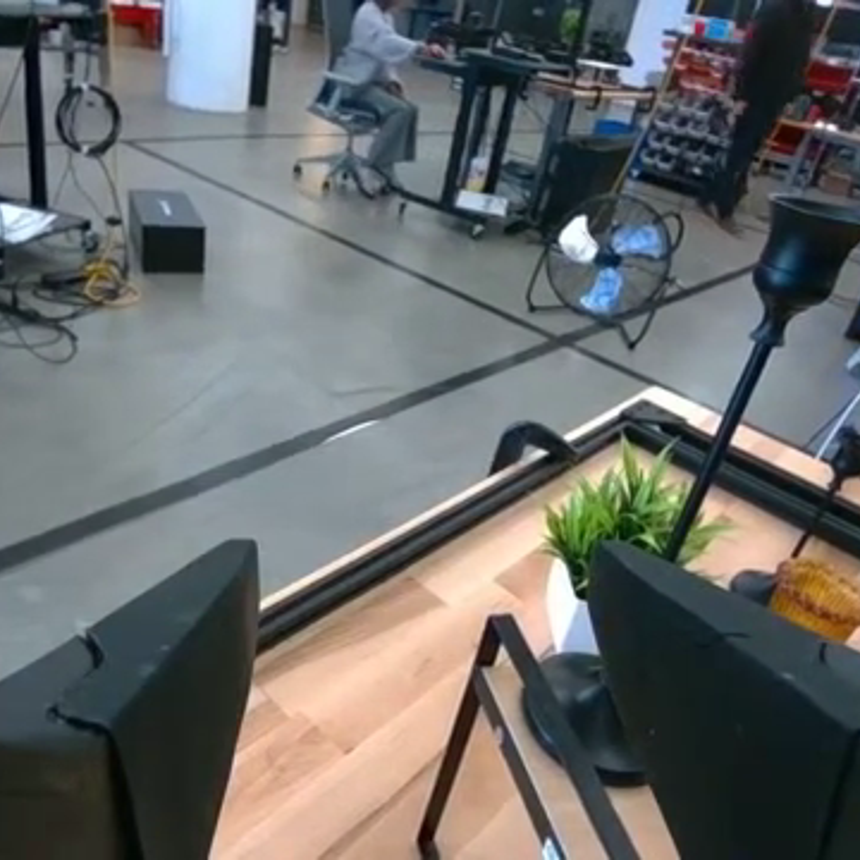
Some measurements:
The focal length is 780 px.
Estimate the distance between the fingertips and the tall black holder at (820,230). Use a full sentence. The distance separating the tall black holder at (820,230) from the fingertips is 39.7 centimetres.
